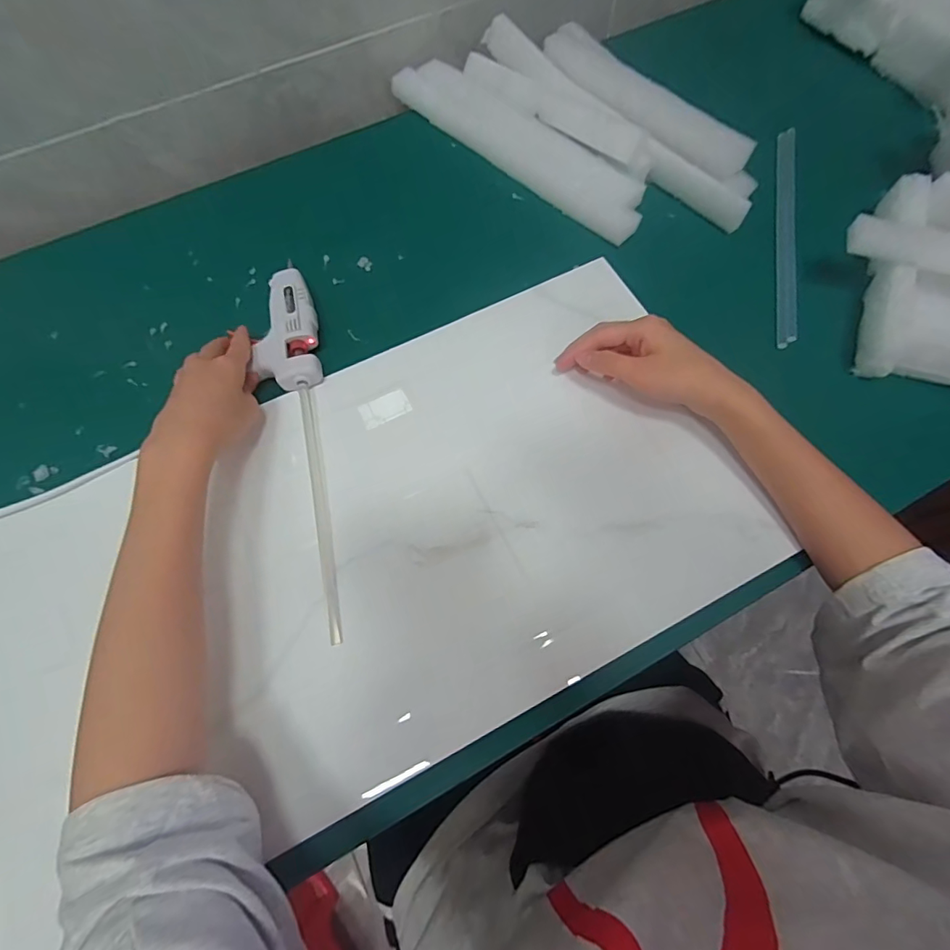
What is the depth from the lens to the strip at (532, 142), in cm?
48.8
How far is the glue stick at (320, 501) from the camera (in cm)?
35.4
